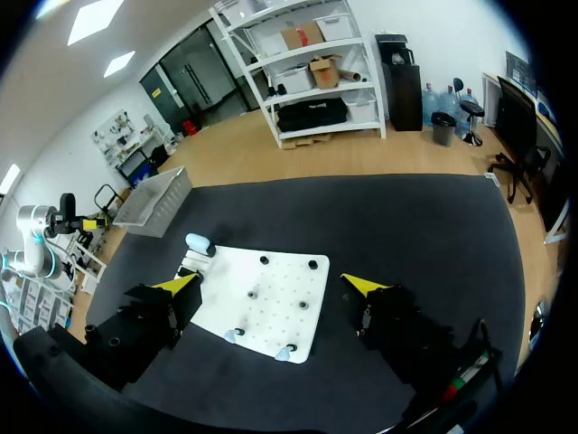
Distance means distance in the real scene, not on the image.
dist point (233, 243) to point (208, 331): 175 millimetres
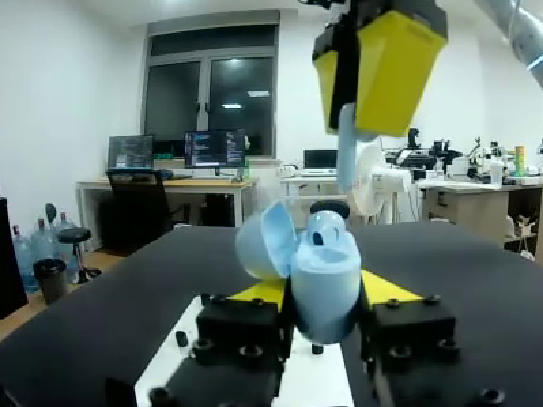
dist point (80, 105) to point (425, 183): 2856 millimetres
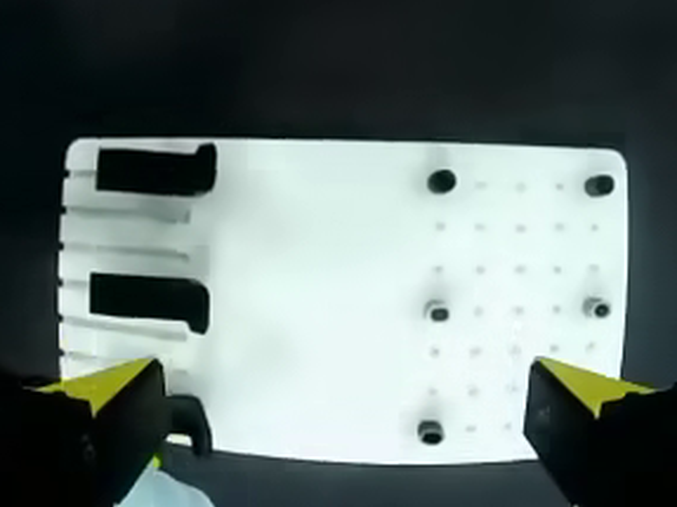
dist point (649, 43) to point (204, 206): 259 millimetres
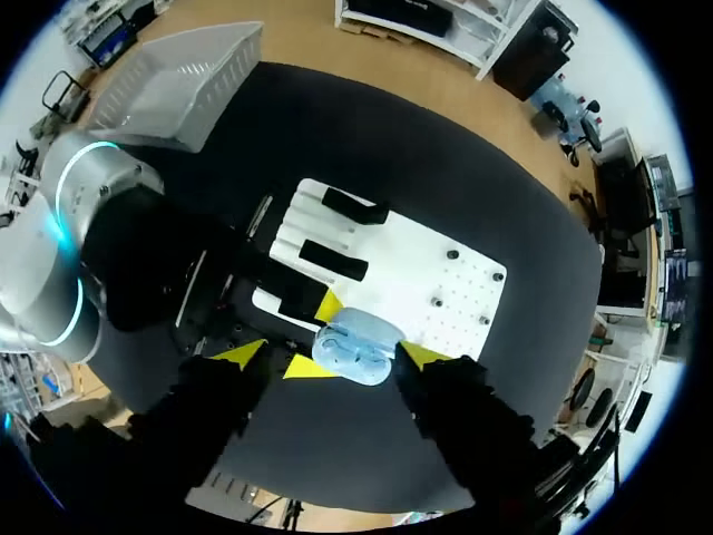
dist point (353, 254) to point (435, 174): 152 millimetres
